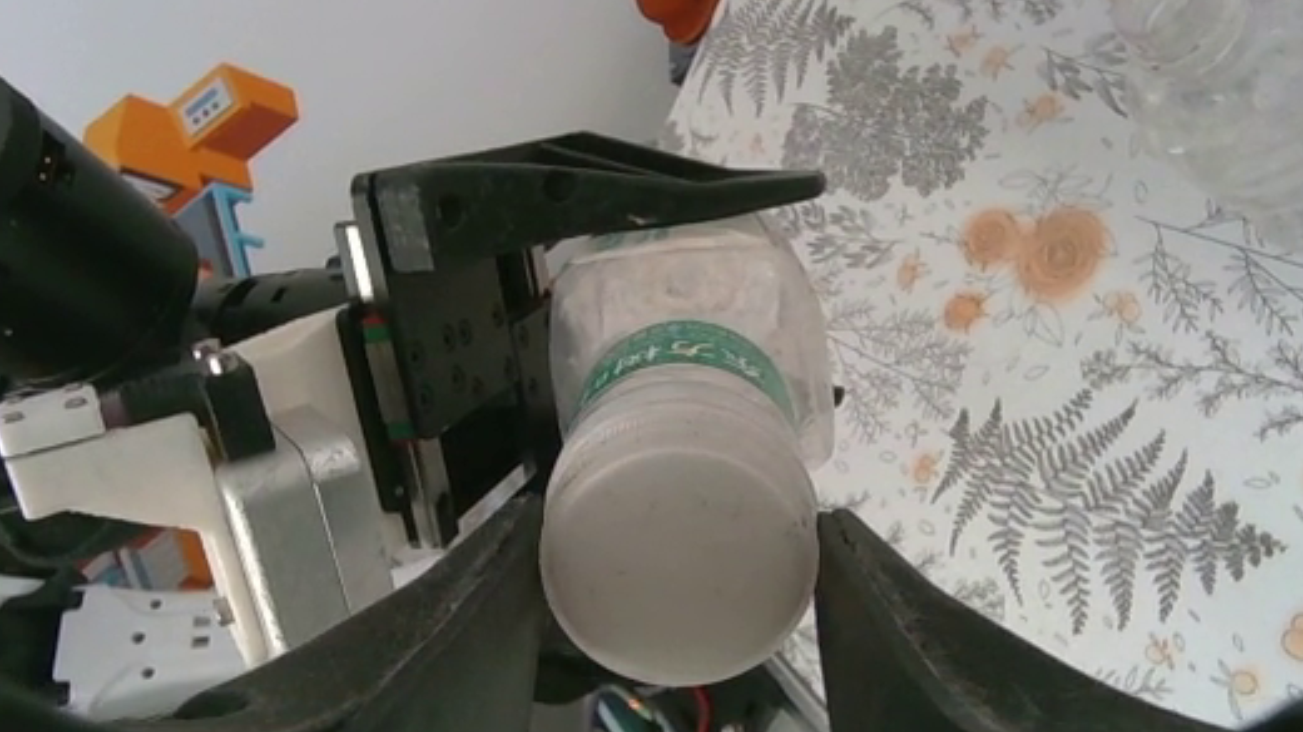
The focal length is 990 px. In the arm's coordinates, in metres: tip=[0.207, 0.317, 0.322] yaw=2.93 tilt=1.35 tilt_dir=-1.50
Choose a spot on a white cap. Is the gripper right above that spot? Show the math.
White cap: pixel (680, 530)
Spot straight below the gripper: (677, 521)
Gap right in the image ≈ 0.011 m
Gap up in the image ≈ -0.004 m
Image right, in the arm's axes = (cos(yaw), sin(yaw)) = (cos(2.93), sin(2.93)) = (-0.978, 0.210)
Image up, in the arm's axes = (-sin(yaw), cos(yaw)) = (-0.210, -0.978)
Move = gap right * image right + gap up * image up = 0.011 * (-0.978, 0.210) + (-0.004) * (-0.210, -0.978) = (-0.010, 0.006) m
Goal = tip + move = (0.207, 0.317) + (-0.010, 0.006) = (0.197, 0.323) m
Length of the move = sqrt((-0.010)^2 + 0.006^2) = 0.012 m
Lined up (within 0.02 m)? 0.012 < 0.02, so yes
